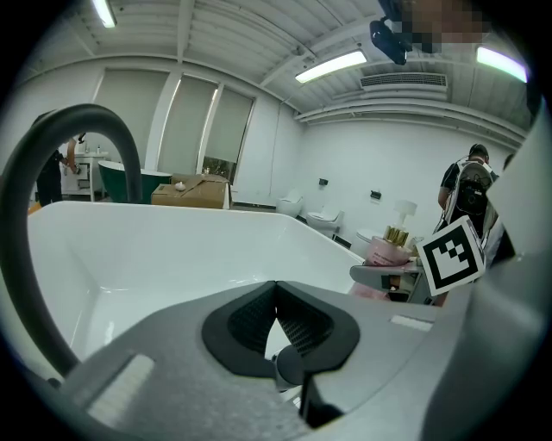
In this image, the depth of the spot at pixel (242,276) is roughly 31.4 in.
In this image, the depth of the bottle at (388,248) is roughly 6.6 in.
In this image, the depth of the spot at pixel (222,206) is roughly 54.0 in.
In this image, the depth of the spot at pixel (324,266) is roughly 25.6 in.
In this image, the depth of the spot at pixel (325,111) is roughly 88.8 in.
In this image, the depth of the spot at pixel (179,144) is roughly 79.6 in.
